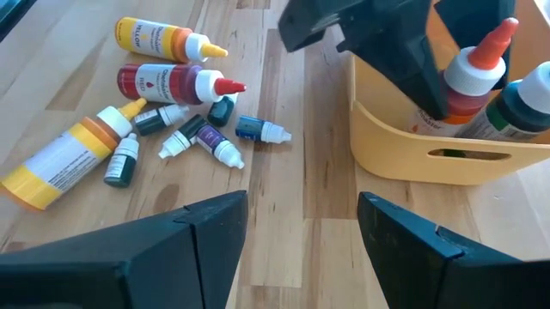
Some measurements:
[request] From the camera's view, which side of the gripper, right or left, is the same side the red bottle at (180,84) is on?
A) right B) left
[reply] B
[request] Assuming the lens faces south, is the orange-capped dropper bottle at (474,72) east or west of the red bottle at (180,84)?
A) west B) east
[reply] A
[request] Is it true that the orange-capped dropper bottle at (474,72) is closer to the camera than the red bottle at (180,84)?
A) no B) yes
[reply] B
